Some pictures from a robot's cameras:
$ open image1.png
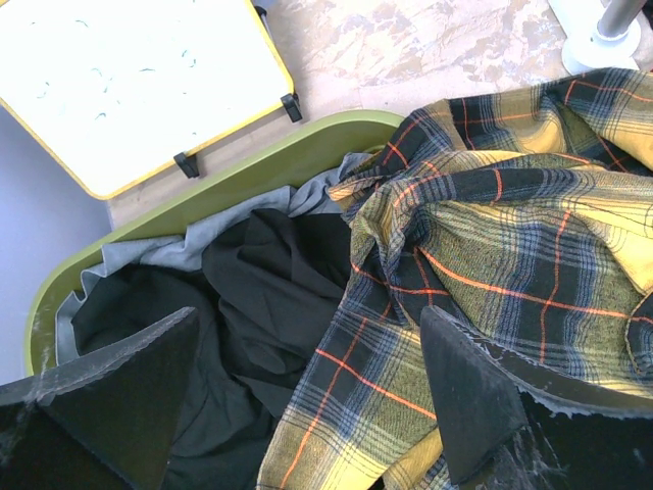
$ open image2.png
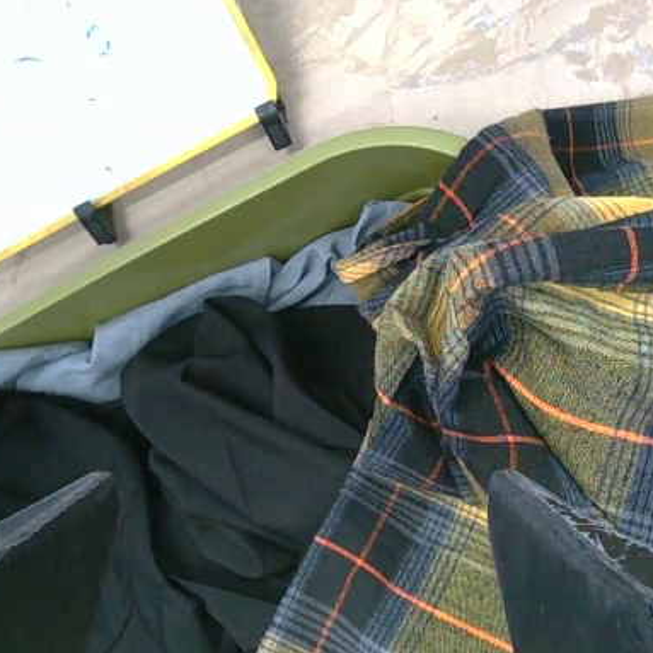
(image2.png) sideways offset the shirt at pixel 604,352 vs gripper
8.2 centimetres right
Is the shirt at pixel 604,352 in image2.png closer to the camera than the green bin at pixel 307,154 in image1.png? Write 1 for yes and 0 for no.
1
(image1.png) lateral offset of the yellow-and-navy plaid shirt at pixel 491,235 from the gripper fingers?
8.6 centimetres right
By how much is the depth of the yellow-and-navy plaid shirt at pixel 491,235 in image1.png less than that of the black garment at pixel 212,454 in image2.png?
9.5 centimetres
